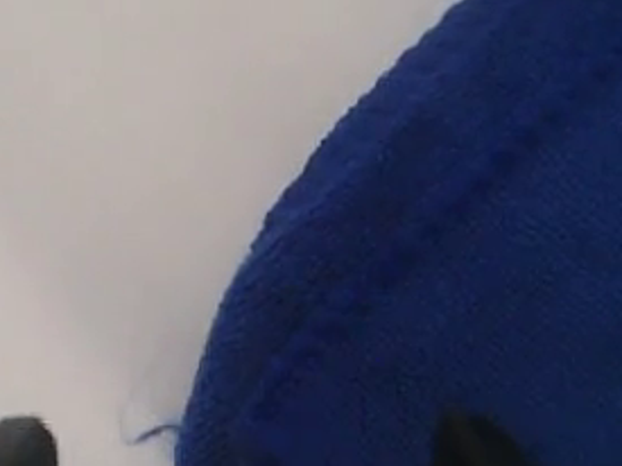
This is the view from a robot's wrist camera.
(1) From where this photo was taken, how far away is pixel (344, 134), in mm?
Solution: 178 mm
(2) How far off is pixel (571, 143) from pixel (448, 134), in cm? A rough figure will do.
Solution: 2 cm
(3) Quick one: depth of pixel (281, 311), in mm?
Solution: 168 mm
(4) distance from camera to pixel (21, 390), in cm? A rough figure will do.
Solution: 19 cm
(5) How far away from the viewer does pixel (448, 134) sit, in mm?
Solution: 173 mm
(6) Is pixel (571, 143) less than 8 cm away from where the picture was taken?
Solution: no
